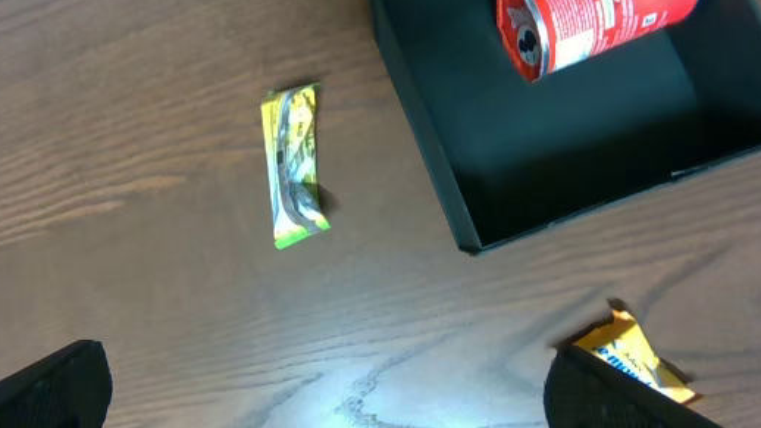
### if the hand moves 0.2 metres straight ahead, does it still fall short of the box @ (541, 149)
(Y/N)
Y

### Estimate how much forward motion is left before the fingertips draw level with the yellow snack packet @ (616, 343). (Unit: meters) Digits only.
0.172

### How far are you from the green packet @ (288, 108)? Measure from the fingertips. (Unit: meters) Digits only.
0.281

### In image terms, is the yellow snack packet @ (616, 343) left of the end effector? (Y/N)
N

### Need the left-right offset of the box wrt the fingertips. (Unit: meters)
right 0.161

